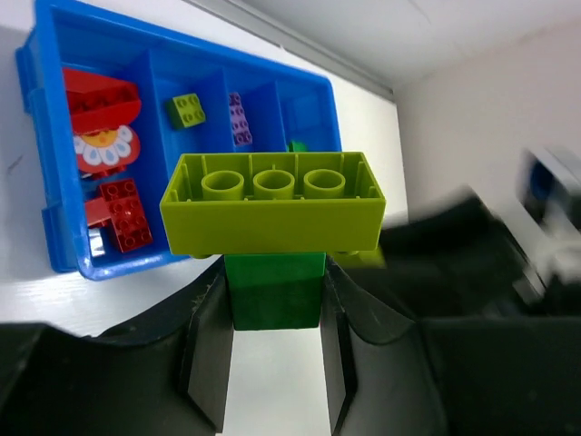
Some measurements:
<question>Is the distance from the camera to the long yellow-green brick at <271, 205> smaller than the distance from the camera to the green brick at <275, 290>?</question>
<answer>Yes</answer>
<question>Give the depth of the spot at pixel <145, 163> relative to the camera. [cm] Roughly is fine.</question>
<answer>33 centimeters</answer>
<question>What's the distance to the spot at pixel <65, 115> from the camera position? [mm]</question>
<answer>240 millimeters</answer>
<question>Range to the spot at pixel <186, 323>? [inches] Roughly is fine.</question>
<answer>3 inches</answer>
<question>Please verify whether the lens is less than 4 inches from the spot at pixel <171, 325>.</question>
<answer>Yes</answer>
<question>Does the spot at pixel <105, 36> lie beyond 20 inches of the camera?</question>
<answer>No</answer>
